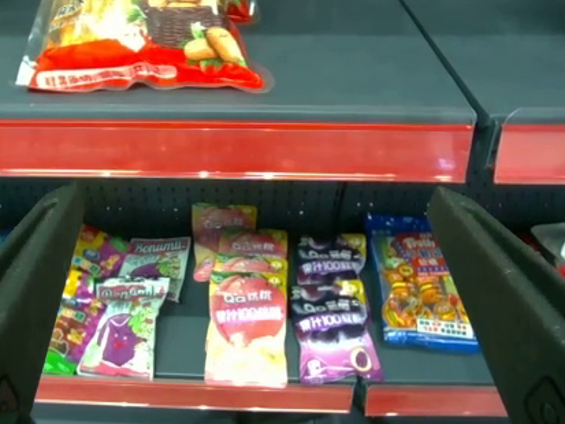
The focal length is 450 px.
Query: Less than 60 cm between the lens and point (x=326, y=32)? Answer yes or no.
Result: Yes.
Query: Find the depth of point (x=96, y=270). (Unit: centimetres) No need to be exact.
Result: ~68 cm.
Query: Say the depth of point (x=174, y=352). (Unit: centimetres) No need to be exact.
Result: ~60 cm.
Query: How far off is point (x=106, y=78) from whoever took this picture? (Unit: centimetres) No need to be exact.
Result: ~31 cm.
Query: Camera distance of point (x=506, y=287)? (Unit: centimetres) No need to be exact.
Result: ~10 cm.
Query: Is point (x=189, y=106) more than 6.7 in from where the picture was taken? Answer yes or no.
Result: Yes.
